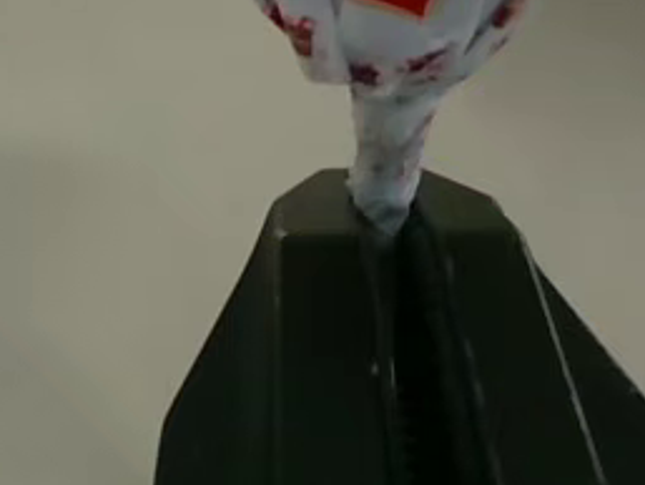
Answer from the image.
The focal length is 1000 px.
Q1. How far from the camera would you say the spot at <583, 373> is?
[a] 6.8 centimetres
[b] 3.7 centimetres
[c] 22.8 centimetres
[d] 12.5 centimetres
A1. a

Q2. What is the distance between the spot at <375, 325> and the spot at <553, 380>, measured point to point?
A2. 1.2 centimetres

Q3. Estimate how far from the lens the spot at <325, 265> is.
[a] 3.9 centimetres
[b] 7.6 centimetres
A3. b

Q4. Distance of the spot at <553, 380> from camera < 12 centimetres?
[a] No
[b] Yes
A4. b

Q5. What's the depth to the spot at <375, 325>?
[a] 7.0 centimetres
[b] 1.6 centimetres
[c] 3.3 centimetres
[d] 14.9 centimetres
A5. a

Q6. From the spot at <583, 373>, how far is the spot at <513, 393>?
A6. 0.6 centimetres

